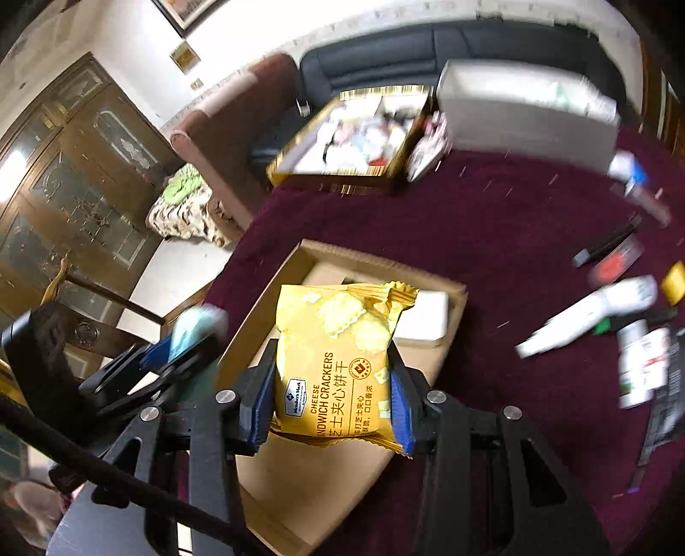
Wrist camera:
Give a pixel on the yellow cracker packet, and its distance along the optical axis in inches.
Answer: (338,363), 3.9 inches
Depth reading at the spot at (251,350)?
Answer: ~11.9 inches.
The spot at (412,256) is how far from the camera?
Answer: ~11.1 inches.
